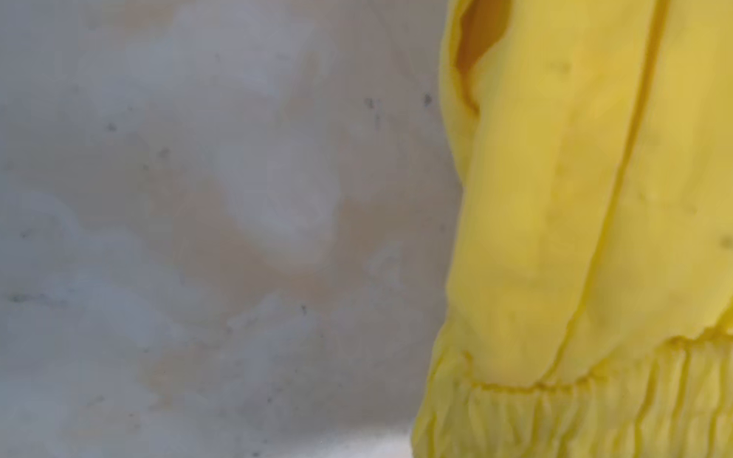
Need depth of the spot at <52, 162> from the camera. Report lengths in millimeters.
approx. 113 mm
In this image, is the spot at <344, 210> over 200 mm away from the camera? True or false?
false
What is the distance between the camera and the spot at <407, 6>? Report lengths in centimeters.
approx. 10.1 cm
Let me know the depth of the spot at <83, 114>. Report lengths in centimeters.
approx. 11.0 cm
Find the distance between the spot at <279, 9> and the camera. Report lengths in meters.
approx. 0.103 m
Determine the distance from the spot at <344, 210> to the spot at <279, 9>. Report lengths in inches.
approx. 1.6 in
